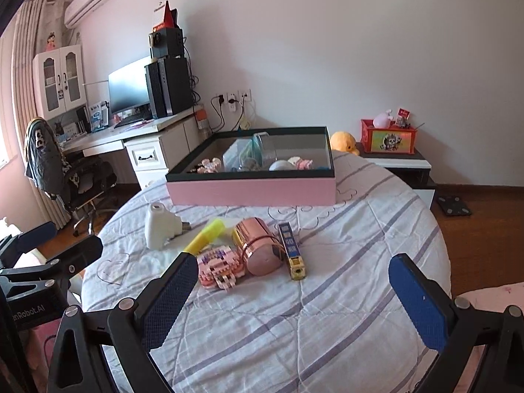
How long is the rose-gold cylinder at column 262, row 250, as best you can tell (cm)?

Approx. 6.5 cm

Which is nearest the camera out of the rose-gold cylinder at column 262, row 250 and the pink box at column 262, row 187?

The rose-gold cylinder

